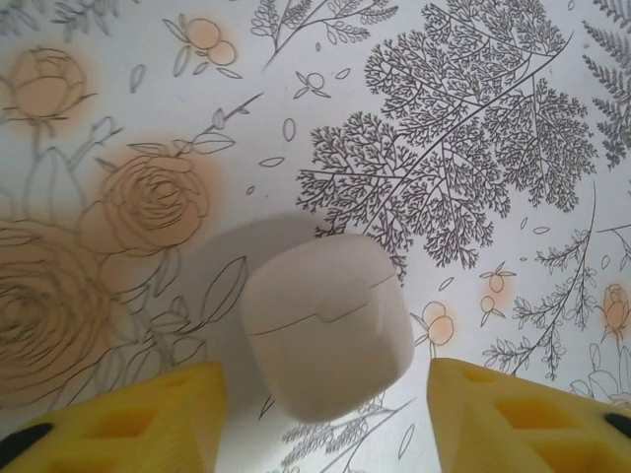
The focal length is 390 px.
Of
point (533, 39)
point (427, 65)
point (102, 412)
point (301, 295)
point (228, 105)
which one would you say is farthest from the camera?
point (533, 39)

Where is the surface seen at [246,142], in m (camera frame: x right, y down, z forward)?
(-0.022, -0.028, 0.115)

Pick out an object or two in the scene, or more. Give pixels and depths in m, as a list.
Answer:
- white case [325,335]: 0.091 m

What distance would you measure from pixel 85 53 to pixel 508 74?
153mm

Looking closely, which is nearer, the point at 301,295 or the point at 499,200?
the point at 301,295

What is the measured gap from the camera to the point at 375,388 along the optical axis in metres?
0.10

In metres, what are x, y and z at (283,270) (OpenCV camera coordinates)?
(-0.009, 0.008, 0.095)

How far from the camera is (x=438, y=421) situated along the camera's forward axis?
8.5 centimetres

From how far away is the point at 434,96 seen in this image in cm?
14.2

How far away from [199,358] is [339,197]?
6.3cm

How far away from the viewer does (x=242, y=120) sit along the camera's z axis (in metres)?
0.12

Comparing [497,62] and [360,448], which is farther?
[497,62]

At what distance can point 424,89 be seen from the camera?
0.463 feet

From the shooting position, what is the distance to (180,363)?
10.1cm

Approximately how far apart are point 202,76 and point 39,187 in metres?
0.05

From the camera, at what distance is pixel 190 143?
0.11 metres

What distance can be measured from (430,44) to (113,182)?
121 mm

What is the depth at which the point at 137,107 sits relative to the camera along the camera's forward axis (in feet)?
0.34
